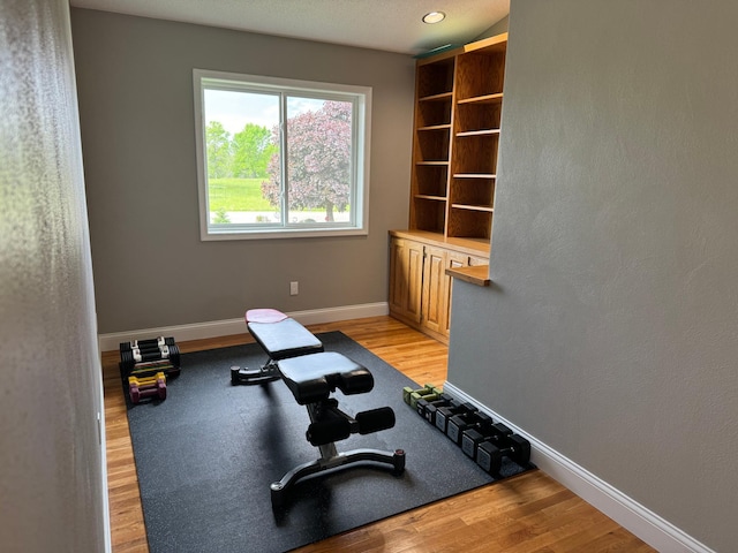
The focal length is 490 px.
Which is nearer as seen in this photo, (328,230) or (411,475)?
(411,475)

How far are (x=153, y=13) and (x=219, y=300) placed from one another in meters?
2.13

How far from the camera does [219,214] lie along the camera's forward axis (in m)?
4.04

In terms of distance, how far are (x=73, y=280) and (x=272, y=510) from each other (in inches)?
54.2

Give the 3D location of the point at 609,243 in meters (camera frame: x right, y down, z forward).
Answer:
(0.97, -0.13, 1.99)

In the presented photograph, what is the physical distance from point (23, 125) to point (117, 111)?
3594 millimetres

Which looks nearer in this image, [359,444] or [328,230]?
[359,444]

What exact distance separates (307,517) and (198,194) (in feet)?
8.73

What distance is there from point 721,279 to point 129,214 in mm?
3569

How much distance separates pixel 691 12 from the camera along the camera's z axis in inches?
65.4

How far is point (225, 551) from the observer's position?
1.81 meters

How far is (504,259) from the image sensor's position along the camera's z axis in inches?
99.7

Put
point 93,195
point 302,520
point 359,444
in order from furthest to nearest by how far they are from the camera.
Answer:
point 93,195 → point 359,444 → point 302,520

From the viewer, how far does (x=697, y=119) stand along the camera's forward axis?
1674 millimetres

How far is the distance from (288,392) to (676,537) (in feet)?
6.94

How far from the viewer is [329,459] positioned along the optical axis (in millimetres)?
2240

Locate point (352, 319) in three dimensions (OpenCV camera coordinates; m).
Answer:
(-0.16, 0.41, 4.67)

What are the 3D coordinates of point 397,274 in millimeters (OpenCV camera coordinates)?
(265, -16, 4641)

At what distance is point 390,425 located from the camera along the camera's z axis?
2227 mm

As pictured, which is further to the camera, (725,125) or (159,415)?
(159,415)

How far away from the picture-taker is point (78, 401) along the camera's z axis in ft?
3.00

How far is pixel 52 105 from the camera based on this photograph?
0.79 meters

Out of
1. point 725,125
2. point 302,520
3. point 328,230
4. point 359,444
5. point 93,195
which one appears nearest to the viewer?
point 725,125
